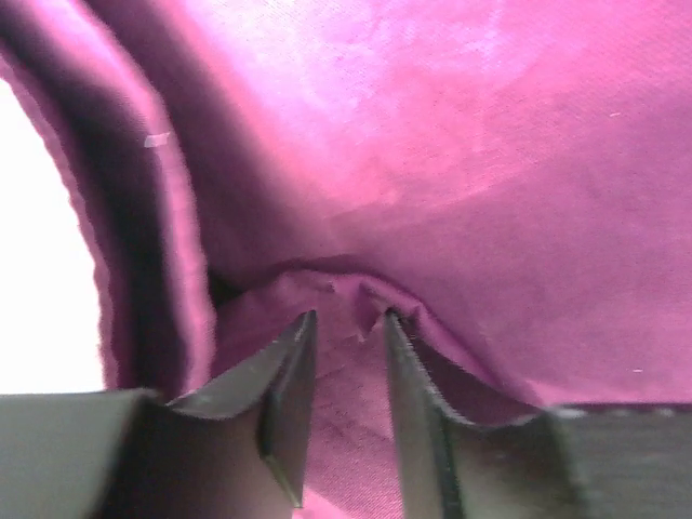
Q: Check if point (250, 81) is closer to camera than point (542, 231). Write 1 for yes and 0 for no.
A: 0
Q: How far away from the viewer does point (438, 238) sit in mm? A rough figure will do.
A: Somewhere near 110 millimetres.
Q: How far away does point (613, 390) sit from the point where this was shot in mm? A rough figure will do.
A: Depth: 107 millimetres.
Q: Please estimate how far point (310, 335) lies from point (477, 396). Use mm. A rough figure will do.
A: roughly 58 millimetres
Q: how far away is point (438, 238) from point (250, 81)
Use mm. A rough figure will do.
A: Looks like 66 millimetres.
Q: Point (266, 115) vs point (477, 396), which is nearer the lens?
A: Looks like point (477, 396).
